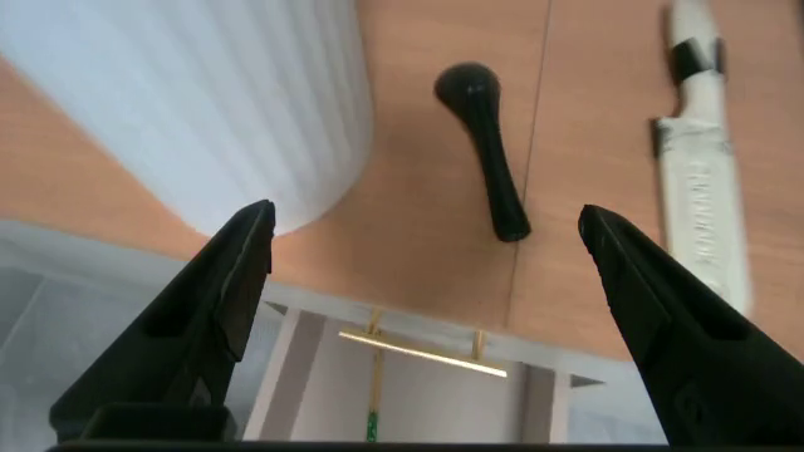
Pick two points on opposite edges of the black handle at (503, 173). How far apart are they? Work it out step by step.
Actual size ≈ 12.9 cm
Edges: (457, 65), (529, 233)
Size in pixels = √((529 − 457)² + (233 − 65)²) = 183 px
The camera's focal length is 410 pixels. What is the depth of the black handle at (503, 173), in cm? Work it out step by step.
Depth = focal length × actual size / size in pixels = 410 × 12.9 / 183 = 28.9 cm
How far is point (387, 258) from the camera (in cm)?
26.7
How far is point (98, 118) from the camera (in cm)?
16.0
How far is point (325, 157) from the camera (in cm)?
23.1
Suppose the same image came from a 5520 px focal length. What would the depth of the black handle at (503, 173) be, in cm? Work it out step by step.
Depth = focal length × actual size / size in pixels = 5520 × 12.9 / 183 = 389.1 cm
